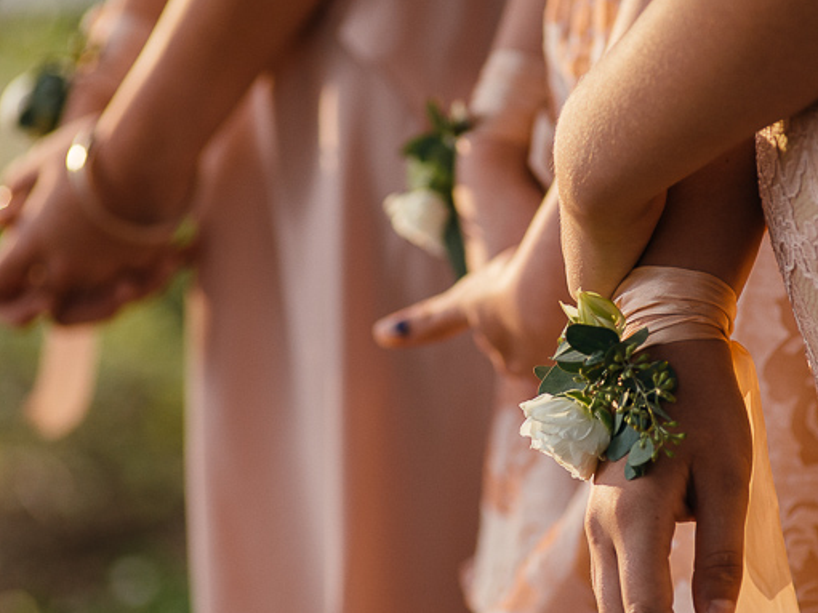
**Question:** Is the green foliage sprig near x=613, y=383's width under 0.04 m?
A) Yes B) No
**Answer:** B

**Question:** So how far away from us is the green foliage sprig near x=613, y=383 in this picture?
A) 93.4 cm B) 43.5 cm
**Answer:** A

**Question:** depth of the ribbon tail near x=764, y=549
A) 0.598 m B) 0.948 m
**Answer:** B

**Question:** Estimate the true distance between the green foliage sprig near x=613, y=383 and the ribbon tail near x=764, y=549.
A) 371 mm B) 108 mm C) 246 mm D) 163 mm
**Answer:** B

